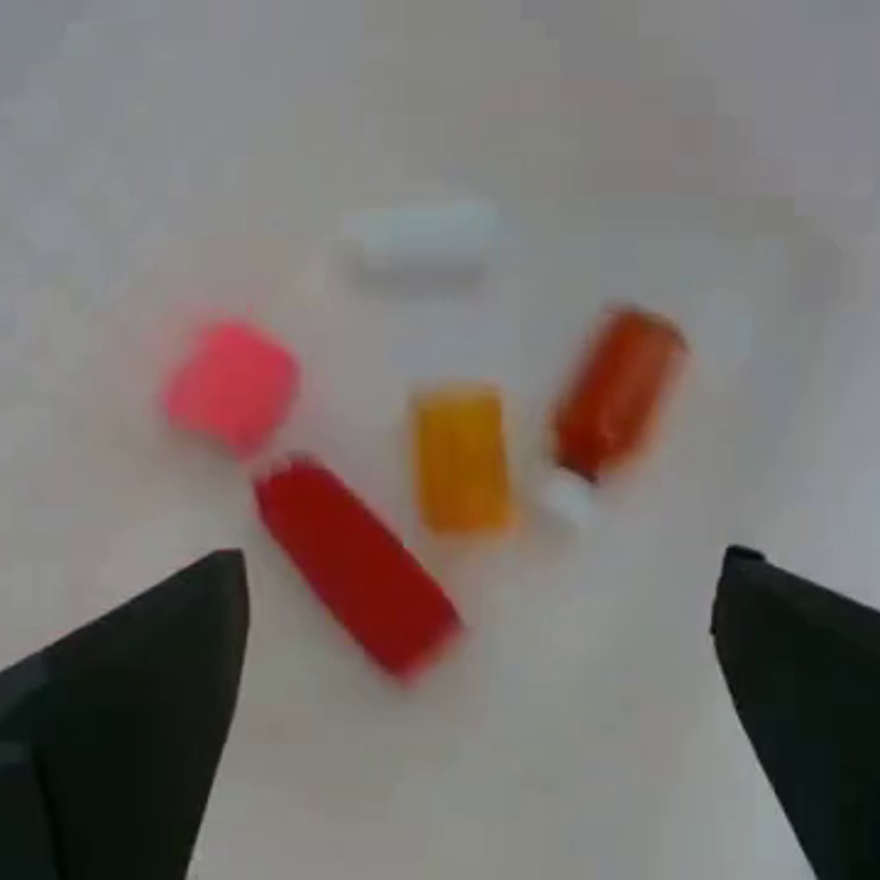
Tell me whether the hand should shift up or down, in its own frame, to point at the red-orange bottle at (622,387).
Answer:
down
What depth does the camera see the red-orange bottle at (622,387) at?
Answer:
39.9 cm
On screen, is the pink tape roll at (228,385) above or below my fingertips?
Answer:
above
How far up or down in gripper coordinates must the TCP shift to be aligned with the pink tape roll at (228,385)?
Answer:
5.3 cm down
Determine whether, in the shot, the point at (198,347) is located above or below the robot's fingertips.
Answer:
above
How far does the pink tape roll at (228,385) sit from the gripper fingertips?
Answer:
31.5 cm
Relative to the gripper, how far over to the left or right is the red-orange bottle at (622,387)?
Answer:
9.5 cm to the right
